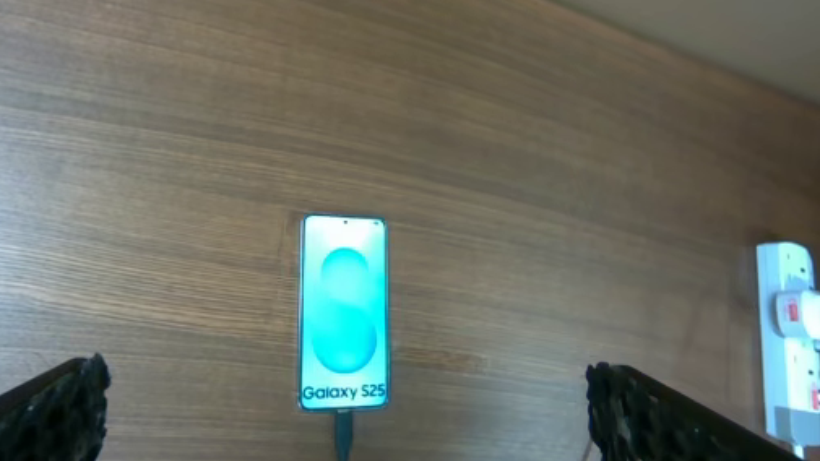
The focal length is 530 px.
jaw tip to the phone located at (345, 312) distance:
0.314 metres.
